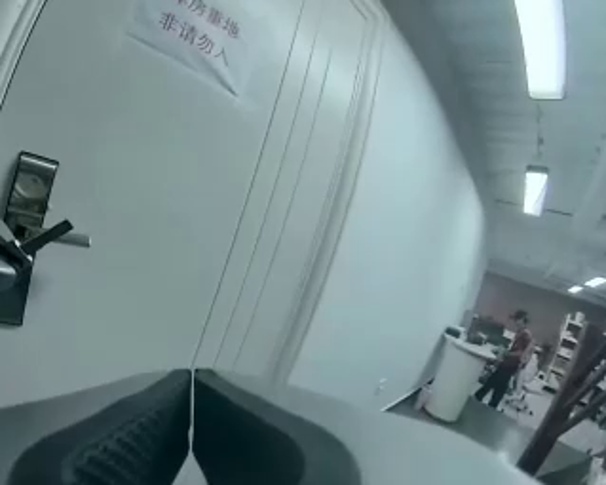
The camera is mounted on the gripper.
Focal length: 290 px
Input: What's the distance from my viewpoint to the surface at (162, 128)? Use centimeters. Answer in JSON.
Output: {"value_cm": 51.8}
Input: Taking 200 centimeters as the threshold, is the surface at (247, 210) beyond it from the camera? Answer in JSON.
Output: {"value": false}
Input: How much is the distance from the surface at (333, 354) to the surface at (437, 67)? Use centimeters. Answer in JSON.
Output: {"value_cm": 174.6}
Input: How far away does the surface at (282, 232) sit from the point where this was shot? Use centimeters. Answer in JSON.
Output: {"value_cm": 85.8}
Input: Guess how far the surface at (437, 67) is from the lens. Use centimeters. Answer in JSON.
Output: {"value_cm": 166.3}
